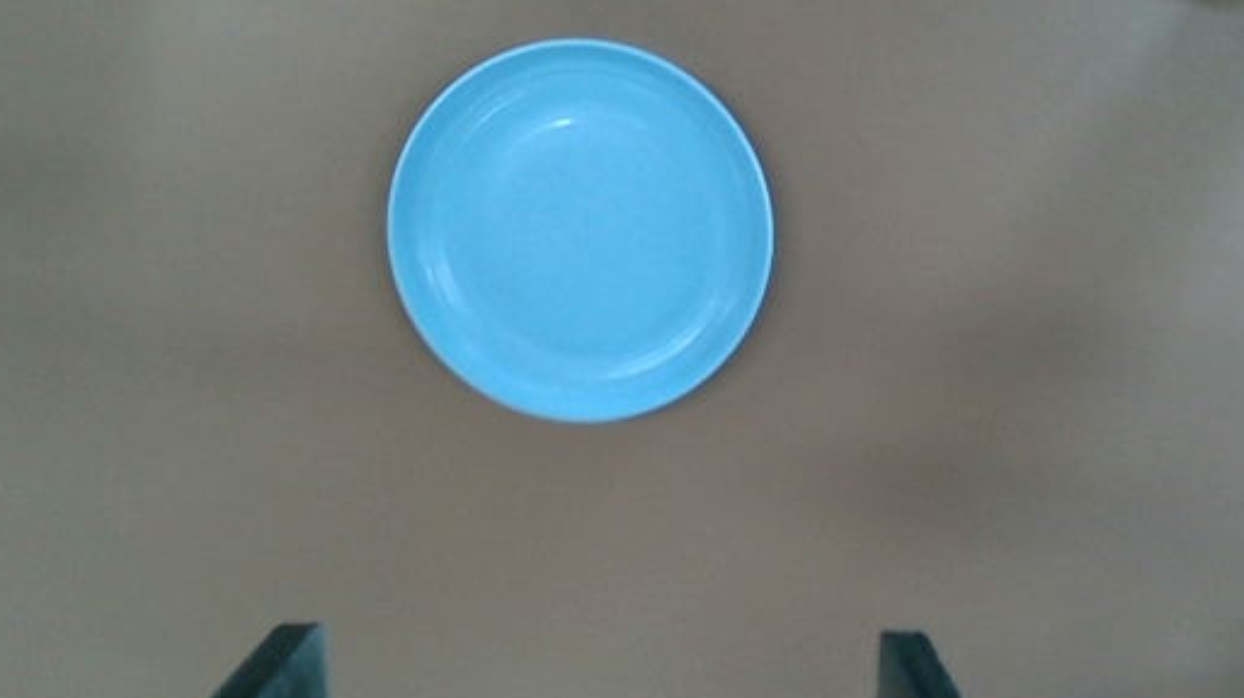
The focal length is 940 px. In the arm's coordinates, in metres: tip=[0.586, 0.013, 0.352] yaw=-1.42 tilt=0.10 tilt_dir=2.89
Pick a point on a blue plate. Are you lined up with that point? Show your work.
Blue plate: pixel (583, 224)
Where the gripper would land: (671, 287)
Gap right in the picture ≈ -0.046 m
Gap up in the picture ≈ 0.035 m
Picture right, in the arm's axes = (cos(yaw), sin(yaw)) = (cos(-1.42), sin(-1.42)) = (0.150, -0.989)
Picture up, in the arm's axes = (-sin(yaw), cos(yaw)) = (0.989, 0.150)
Move = gap right * picture right + gap up * picture up = -0.046 * (0.150, -0.989) + 0.035 * (0.989, 0.150) = (0.028, 0.051) m
Target = tip + move = (0.586, 0.013) + (0.028, 0.051) = (0.614, 0.064) m
Length of the move = sqrt(0.028^2 + 0.051^2) = 0.058 m
Lined up (within 0.02 m)? 0.058 >= 0.02, so no
